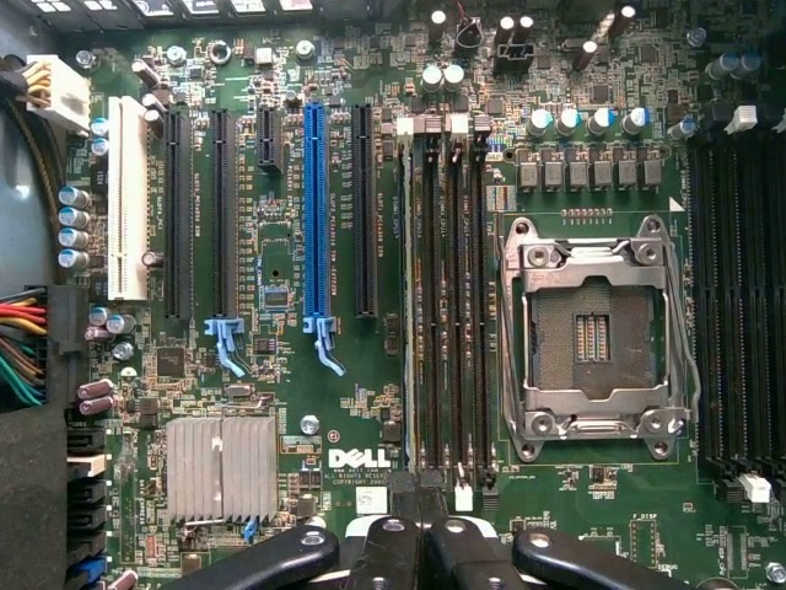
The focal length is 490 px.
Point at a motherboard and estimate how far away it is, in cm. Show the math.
Location: (375, 251)
Edges: (91, 298), (713, 294)
Apparent span = √((713 - 91)² + (298 - 294)²) = 622 px
Actual span ≈ 26.7 cm
Distance = focal length · actual span / apparent span = 490 · 26.7 / 622 = 21.0 cm
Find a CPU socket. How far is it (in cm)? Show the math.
Location: (587, 347)
Edges: (592, 238), (596, 439)
Apparent span = √((596 - 592)² + (439 - 238)²) = 201 px
Actual span ≈ 8.4 cm
Distance = focal length · actual span / apparent span = 490 · 8.4 / 201 = 20.5 cm
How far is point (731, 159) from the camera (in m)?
0.204
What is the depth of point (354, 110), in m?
0.204
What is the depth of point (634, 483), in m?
0.204
